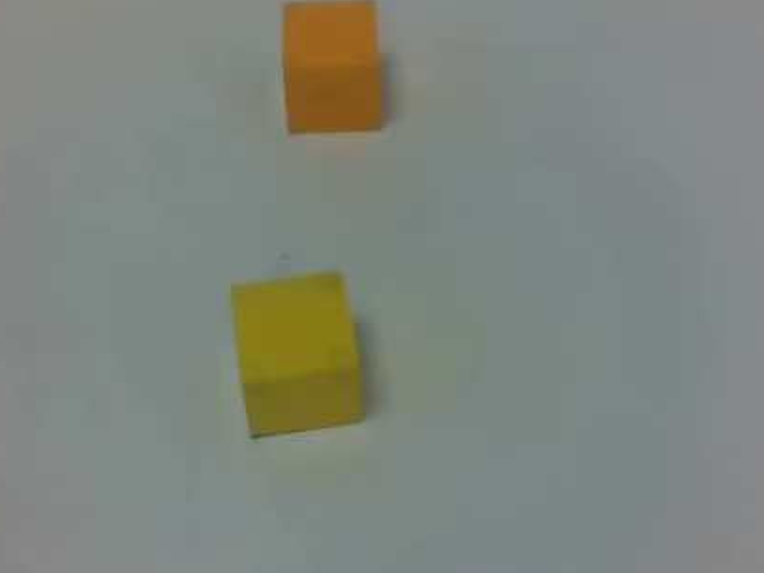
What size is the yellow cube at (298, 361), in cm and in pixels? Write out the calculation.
Physical size ≈ 5.4 cm
Edge pixels: (288, 278), (308, 429)
Apparent size = √((308 - 288)² + (429 - 278)²) = 152 px
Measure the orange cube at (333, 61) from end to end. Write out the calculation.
Physical size ≈ 5.5 cm
Edge pixels: (333, 2), (333, 132)
Apparent size = 132 - 2 = 130 px
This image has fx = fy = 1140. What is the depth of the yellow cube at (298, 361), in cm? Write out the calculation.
Depth = focal length · physical size / apparent size = 1140 · 5.4 / 152 = 40.5 cm
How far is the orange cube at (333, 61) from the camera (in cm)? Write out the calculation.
Depth = focal length · physical size / apparent size = 1140 · 5.5 / 130 = 48.2 cm
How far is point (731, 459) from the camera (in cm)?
40.4
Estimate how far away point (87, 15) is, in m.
0.55
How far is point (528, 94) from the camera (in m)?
0.52
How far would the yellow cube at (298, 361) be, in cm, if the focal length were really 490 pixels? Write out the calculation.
Depth = focal length · physical size / apparent size = 490 · 5.4 / 152 = 17.4 cm
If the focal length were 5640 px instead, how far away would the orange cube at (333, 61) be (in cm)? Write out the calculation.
Depth = focal length · physical size / apparent size = 5640 · 5.5 / 130 = 238.6 cm
